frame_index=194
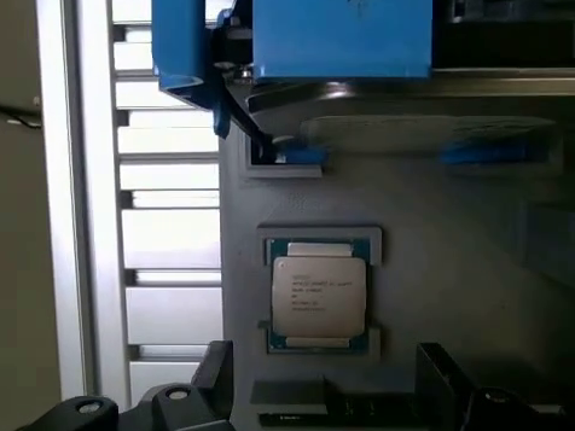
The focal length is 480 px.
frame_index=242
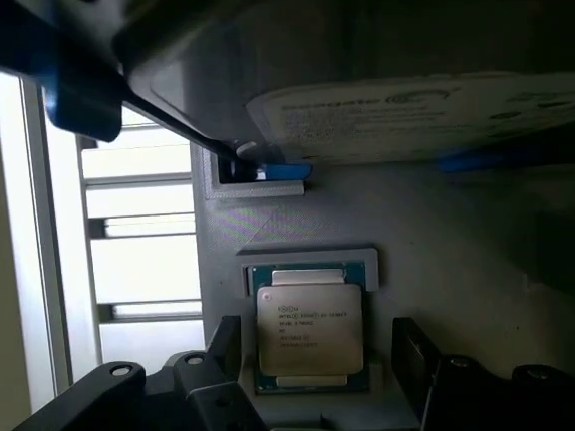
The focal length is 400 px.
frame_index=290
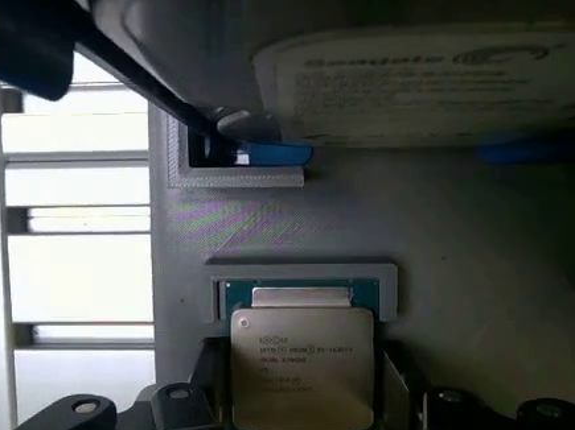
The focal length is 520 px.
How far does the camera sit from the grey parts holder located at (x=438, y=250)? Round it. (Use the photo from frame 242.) Roughly 6 inches from the viewpoint.
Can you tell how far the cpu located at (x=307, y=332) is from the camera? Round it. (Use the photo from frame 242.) 6 inches or so.
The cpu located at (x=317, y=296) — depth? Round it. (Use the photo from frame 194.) About 8 inches from the camera.
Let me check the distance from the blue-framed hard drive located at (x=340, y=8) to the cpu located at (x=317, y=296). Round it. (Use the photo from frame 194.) They're about 6 inches apart.
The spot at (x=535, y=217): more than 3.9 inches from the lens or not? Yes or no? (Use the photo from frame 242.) Yes.
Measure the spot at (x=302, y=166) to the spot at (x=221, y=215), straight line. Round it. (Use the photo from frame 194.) 2 inches or so.
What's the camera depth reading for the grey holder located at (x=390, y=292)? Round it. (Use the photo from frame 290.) I'd say 6 inches.
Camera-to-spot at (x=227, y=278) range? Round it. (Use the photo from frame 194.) Its depth is about 9 inches.
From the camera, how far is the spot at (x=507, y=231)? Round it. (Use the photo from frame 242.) Estimated at 6 inches.
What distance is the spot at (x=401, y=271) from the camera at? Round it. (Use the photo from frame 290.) It's 6 inches away.
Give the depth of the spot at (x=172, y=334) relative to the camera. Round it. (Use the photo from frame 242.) 7 inches.
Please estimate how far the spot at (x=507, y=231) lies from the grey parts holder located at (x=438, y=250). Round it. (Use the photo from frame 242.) They're about 1 inch apart.
